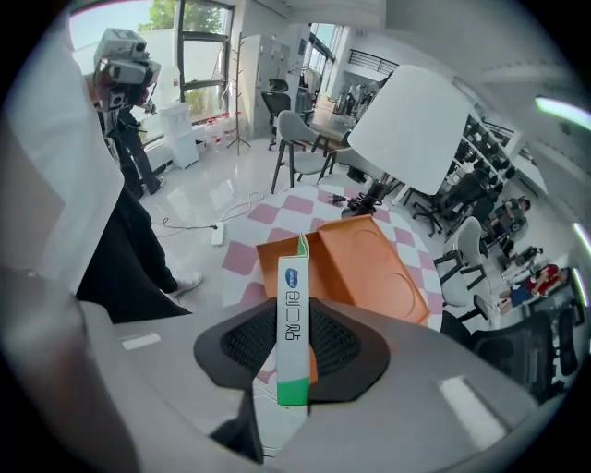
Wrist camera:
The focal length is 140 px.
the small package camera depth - 9.7 cm
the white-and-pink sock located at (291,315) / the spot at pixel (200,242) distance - no white-and-pink sock in view
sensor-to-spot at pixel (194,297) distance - 79.1 cm
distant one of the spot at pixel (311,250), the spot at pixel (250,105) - the spot at pixel (250,105)
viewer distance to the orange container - 22.4 cm
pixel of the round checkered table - (241,259)
